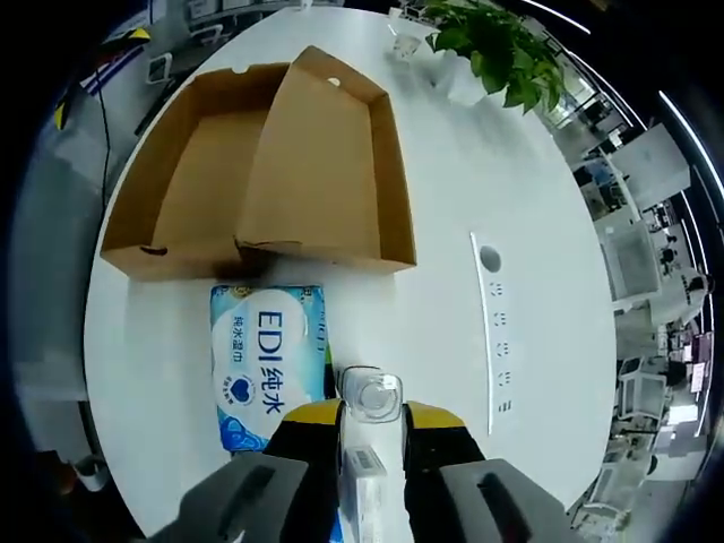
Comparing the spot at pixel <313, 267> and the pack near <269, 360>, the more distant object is the spot at pixel <313, 267>.
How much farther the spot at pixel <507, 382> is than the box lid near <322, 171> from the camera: 70 millimeters.
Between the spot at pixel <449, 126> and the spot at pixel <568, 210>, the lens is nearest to the spot at pixel <449, 126>.
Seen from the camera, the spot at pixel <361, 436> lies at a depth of 218 millimeters.
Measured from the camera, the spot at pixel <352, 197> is 241 millimeters away.
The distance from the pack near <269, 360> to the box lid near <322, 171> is 180 millimeters.
